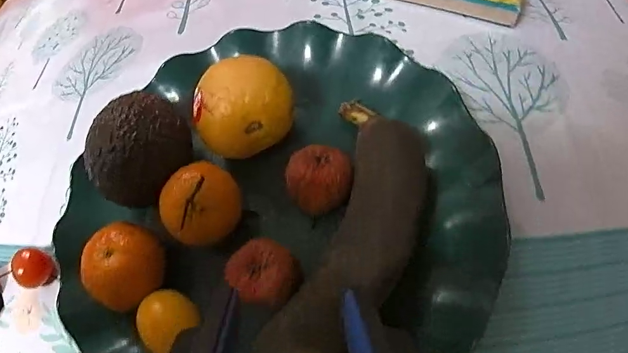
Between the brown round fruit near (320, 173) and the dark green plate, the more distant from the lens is the brown round fruit.
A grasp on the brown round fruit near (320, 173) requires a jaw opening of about 1.2 inches.
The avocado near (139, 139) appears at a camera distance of 6.9 inches.
